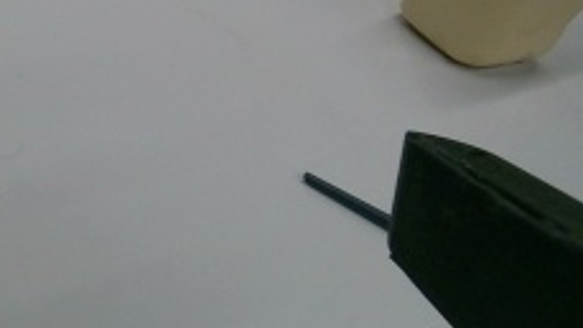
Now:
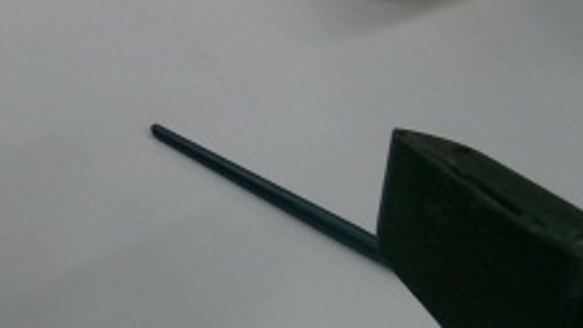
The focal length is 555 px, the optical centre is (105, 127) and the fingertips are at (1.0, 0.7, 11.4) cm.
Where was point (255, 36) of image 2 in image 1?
[372, 103]
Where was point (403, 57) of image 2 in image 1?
[504, 128]
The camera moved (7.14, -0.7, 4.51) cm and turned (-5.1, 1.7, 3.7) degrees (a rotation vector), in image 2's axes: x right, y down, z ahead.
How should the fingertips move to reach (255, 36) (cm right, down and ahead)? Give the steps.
In image 1: (372, 103)
Lens distortion: small
Without the rotation = (372, 103) rotated by (5.1, -1.7, -3.7) degrees = (351, 37)
Disparity in x = 351 - 255 = 96 px
Pixels from centre = 351 - 105 = 246 px
Depth = (focal length * move right - pixels from centre * move ahead) / disparity = (555 * 7.14 - 246 * 4.51) / 96 = (3962.7 - 1109.46) / 96 = 2853.24 / 96 = 29.7 cm
Right of the camera = (x - centre x) * depth / focal length = (255 - 105) * 29.7 / 555 = 8.0 cm
Down from the camera = (y - centre y) * depth / focal length = (36 - 127) * 29.7 / 555 = -4.9 cm
From the fingertips = (right, down, depth) - fingertips = (8.0, -4.9, 29.7) - (1.0, 0.7, 11.4) = (7.0, -5.6, 18.3) cm
Between the fingers? no
